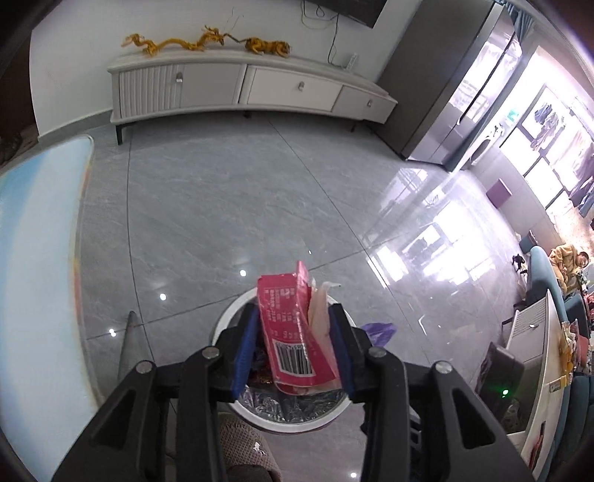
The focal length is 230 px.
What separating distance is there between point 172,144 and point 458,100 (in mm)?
1859

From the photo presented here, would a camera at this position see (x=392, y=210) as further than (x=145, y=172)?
Yes

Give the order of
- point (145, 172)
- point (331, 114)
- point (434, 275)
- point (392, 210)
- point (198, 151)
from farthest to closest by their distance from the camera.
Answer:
point (331, 114)
point (392, 210)
point (434, 275)
point (198, 151)
point (145, 172)

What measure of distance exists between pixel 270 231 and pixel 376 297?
1.438 ft

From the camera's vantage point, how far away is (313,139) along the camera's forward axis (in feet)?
4.000

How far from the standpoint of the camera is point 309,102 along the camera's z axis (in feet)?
3.653

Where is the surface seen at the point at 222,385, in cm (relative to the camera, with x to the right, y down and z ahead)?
(-2.3, 4.4, 6.2)

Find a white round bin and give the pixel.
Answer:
[237, 308]

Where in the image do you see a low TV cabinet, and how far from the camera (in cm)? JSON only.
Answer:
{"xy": [241, 85], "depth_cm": 85.8}

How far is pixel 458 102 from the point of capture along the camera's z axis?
1064 millimetres

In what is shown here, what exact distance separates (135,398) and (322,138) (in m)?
1.443

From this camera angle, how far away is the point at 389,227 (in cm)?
100.4

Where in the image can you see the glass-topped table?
(36, 241)

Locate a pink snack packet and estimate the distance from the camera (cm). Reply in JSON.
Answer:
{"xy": [289, 326], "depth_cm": 11.4}

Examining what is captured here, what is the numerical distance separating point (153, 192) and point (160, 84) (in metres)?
0.499

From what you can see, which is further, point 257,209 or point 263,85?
point 263,85

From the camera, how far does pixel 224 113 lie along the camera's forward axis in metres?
1.107

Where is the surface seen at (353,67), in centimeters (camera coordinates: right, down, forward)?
(43.9, -135.2, 124.0)

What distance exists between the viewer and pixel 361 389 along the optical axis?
0.062 meters

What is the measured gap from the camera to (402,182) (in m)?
1.315

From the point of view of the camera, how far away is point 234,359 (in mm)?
74
